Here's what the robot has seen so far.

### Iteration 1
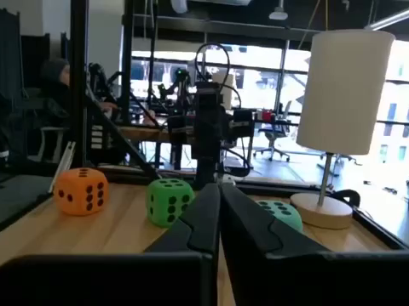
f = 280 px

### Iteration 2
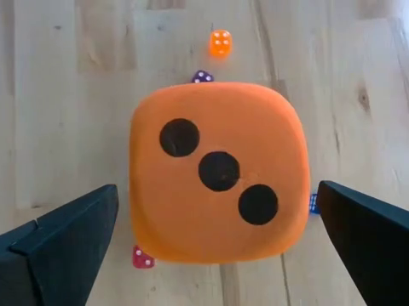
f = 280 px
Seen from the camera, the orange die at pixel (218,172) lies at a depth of 12 cm.
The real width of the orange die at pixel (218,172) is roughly 8 cm.
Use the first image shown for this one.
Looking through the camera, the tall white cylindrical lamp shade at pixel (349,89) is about 54 cm away.
